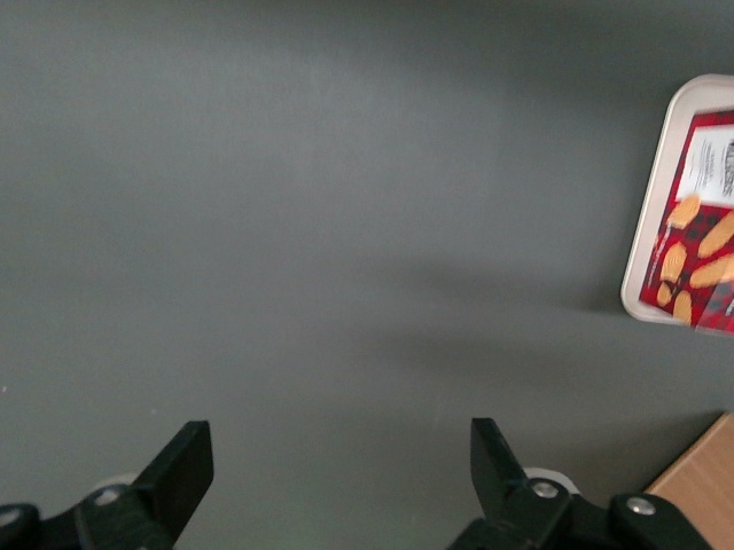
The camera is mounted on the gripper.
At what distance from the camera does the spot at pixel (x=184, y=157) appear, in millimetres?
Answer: That's 519 mm.
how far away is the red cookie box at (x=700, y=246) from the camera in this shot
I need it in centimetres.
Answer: Close to 45.3 cm.
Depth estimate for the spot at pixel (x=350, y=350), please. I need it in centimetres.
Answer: 56.7 cm.
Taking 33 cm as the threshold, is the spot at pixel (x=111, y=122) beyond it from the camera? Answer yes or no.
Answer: yes
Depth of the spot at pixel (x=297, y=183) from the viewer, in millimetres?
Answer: Close to 519 mm.
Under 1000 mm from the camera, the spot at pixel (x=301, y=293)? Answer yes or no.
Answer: yes
